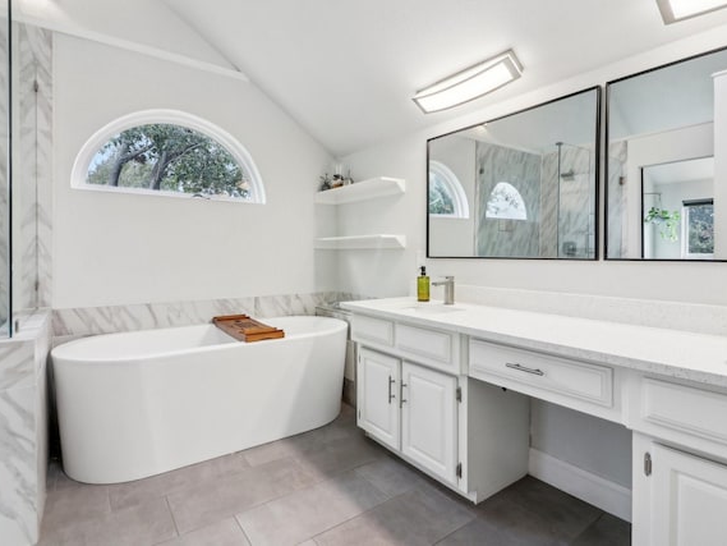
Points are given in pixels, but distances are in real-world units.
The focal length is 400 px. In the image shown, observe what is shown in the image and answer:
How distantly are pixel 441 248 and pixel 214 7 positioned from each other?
220 cm

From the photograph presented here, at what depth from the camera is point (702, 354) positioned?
1156 millimetres

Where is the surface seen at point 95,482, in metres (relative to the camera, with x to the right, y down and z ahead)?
(-1.39, 1.09, 2.14)

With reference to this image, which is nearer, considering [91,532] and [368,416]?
[91,532]

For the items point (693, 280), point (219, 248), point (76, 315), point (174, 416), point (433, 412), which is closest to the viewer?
point (693, 280)

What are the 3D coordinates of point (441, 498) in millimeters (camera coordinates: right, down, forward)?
(377, 1082, 1932)

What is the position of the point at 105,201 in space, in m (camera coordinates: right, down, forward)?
(-1.73, -0.48, 2.77)

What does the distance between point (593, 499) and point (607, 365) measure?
40.3 inches

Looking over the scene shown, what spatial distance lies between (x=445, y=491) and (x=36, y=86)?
3330mm

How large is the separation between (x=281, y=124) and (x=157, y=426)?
8.12ft

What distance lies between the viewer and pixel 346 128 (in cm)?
328

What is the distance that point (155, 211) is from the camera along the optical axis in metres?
2.94

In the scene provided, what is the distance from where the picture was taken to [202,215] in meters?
3.13

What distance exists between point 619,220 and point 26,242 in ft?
10.7

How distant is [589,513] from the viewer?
179 cm

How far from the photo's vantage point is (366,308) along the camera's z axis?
2.27m

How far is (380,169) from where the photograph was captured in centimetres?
325

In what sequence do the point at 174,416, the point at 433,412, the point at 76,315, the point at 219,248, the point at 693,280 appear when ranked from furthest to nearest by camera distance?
the point at 219,248
the point at 76,315
the point at 174,416
the point at 433,412
the point at 693,280

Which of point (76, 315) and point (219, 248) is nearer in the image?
point (76, 315)

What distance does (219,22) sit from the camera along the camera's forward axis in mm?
2836

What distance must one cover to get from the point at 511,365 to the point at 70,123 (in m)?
2.99

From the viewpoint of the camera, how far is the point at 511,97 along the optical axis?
220 centimetres

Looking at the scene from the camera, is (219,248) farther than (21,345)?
Yes
